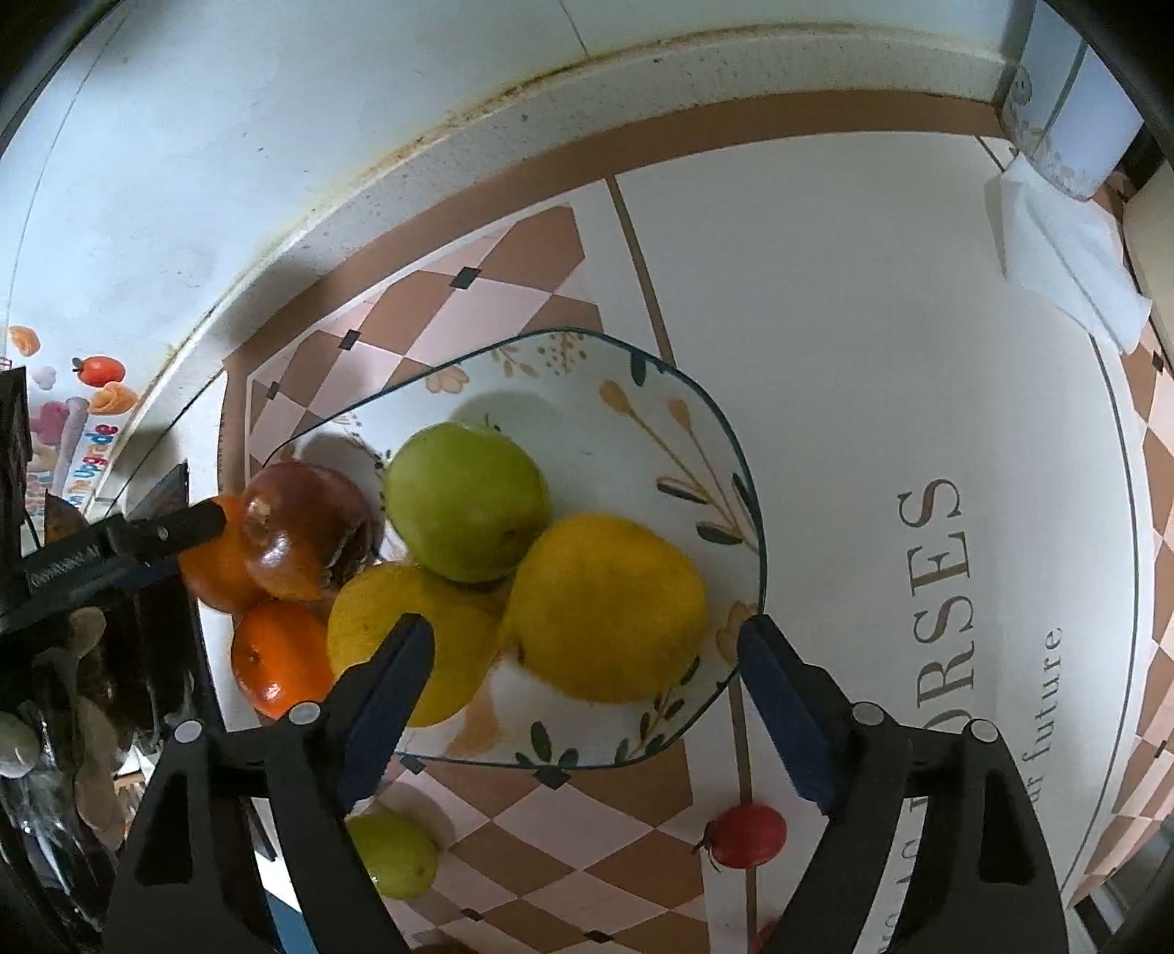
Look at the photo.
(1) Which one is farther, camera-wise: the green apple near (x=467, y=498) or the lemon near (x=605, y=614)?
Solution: Farther: the green apple
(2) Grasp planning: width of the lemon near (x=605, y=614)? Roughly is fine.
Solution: Around 55 mm across.
